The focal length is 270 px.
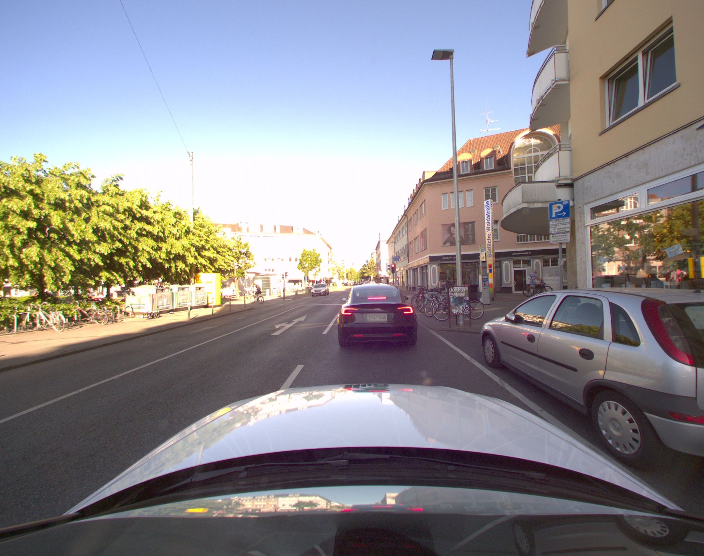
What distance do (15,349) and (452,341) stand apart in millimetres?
11648

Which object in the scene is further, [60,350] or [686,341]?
[60,350]

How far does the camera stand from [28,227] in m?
10.2

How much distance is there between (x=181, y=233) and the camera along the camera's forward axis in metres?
18.4

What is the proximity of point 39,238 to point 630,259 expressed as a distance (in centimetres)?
2029

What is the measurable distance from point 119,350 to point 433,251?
80.5ft

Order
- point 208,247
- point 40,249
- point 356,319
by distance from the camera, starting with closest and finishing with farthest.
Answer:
1. point 356,319
2. point 40,249
3. point 208,247

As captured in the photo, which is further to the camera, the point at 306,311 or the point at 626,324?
the point at 306,311

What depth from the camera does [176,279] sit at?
1854cm

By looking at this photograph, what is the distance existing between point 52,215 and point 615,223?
20.5 metres

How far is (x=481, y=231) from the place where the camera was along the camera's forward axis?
82.7ft

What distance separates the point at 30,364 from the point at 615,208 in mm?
15849

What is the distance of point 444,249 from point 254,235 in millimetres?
65419

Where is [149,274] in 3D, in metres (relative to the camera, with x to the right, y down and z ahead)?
(-12.39, -0.20, 17.39)

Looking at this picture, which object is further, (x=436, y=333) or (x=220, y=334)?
(x=220, y=334)

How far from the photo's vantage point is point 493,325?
4.50 m

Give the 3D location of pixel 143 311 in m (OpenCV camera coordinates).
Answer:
(-10.72, 1.73, 14.63)

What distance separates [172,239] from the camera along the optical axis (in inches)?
660

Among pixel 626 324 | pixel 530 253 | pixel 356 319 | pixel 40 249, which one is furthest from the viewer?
pixel 530 253

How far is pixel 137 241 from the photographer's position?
14704mm

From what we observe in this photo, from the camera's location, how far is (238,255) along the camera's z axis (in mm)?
33274

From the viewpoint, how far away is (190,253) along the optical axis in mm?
17947

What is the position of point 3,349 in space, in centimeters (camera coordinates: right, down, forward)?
(-953, 193, 790)
